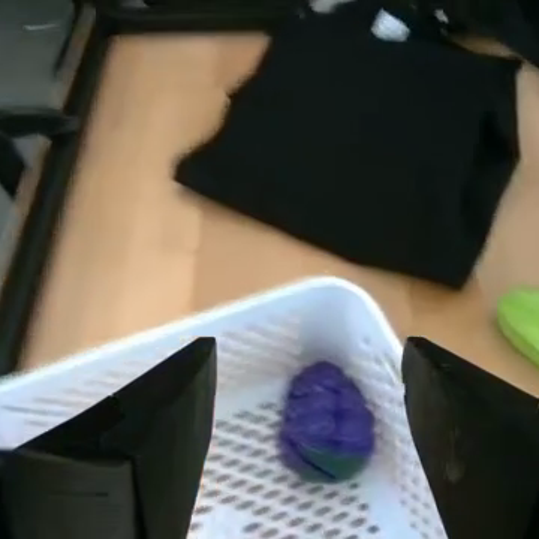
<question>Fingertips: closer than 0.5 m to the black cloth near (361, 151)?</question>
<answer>yes</answer>
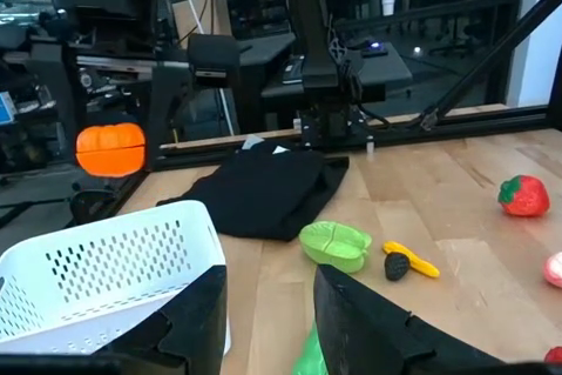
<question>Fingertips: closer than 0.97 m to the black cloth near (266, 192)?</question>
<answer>yes</answer>
